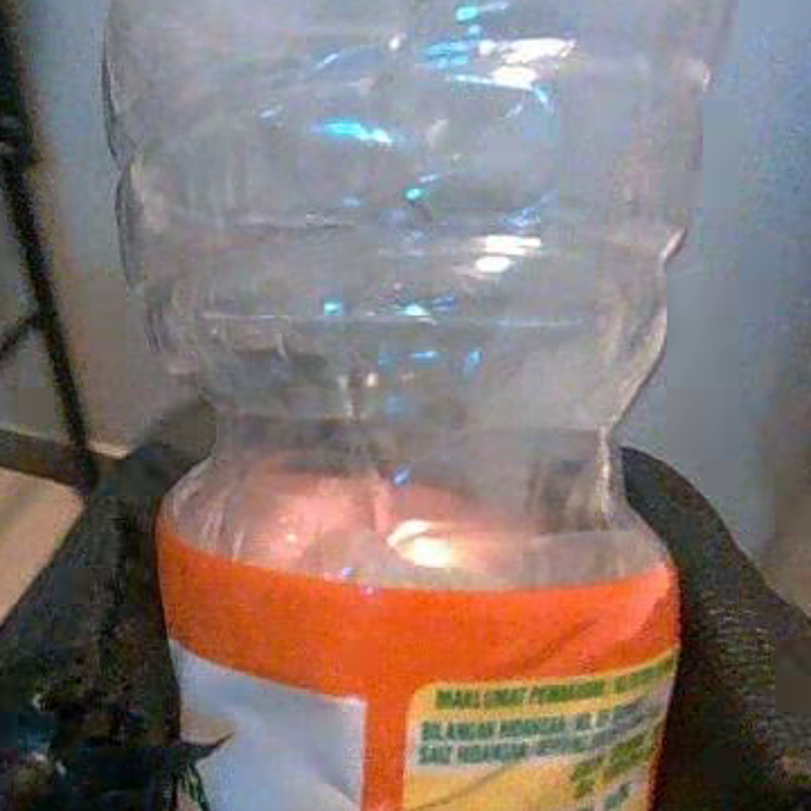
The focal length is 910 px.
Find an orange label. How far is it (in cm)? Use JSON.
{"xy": [478, 728], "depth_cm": 5.8}
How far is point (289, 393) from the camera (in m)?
0.069
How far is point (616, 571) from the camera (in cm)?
6.3
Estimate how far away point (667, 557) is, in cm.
6.7
